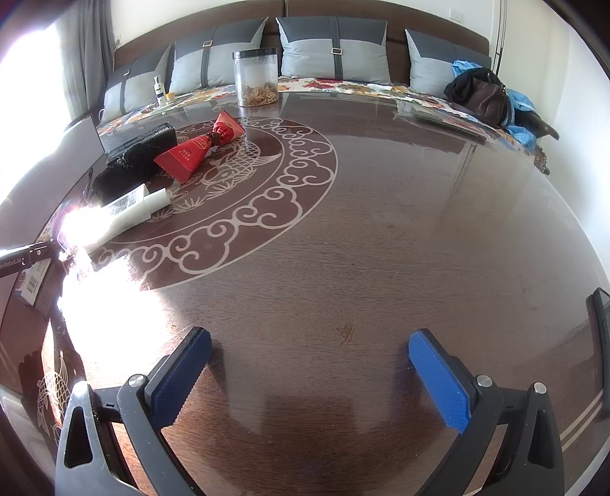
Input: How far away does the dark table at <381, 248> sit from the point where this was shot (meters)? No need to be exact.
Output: 0.15 m
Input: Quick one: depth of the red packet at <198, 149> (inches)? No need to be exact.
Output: 8 in
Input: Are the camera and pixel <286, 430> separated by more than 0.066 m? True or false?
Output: true
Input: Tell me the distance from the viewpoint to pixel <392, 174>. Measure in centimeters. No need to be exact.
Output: 21 cm
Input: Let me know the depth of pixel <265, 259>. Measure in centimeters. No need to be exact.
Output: 15 cm
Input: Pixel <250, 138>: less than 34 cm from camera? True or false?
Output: true
